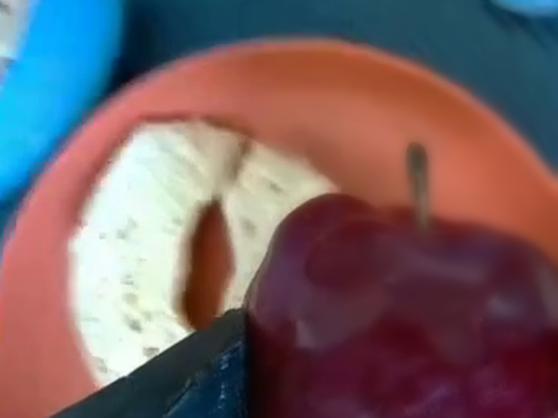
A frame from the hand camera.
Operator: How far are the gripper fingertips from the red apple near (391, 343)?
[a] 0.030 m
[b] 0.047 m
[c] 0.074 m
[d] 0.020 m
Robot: [a] 0.030 m
